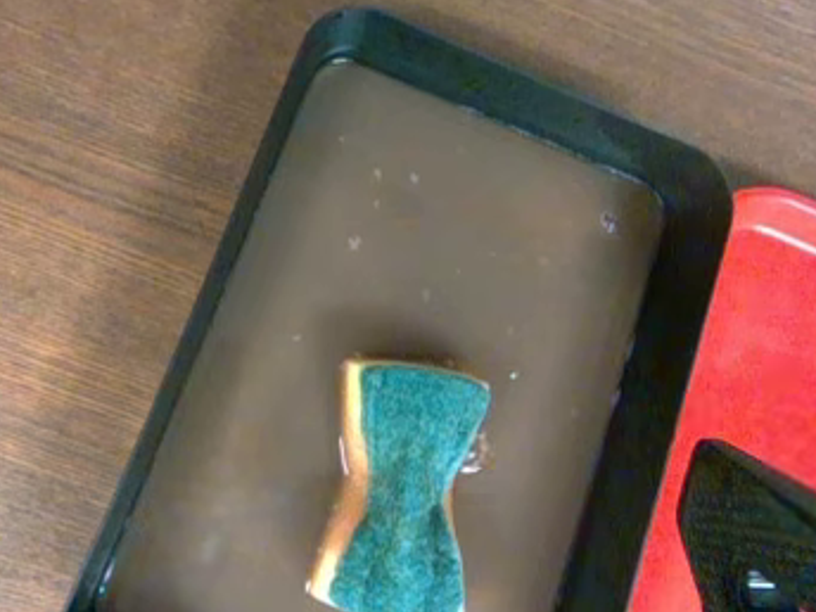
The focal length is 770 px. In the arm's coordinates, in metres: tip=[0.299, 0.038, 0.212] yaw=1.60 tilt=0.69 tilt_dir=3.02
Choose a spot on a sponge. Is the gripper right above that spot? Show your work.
Sponge: pixel (387, 577)
Going straight down, the gripper lands at: (238, 418)
Error right in the picture ≈ 0.054 m
Error up in the picture ≈ -0.055 m
Picture right, in the arm's axes = (cos(yaw), sin(yaw)) = (cos(1.60), sin(1.60)) = (-0.029, 1.000)
Picture up, in the arm's axes = (-sin(yaw), cos(yaw)) = (-1.000, -0.029)
Move = error right × picture right + error up × picture up = 0.054 × (-0.029, 1.000) + (-0.055) × (-1.000, -0.029) = (0.053, 0.056) m
Target = tip + move = (0.299, 0.038) + (0.053, 0.056) = (0.352, 0.094) m
Length of the move = √(0.053² + 0.056²) = 0.077 m
Lined up (within 0.02 m)? 0.077 ≥ 0.02, so no
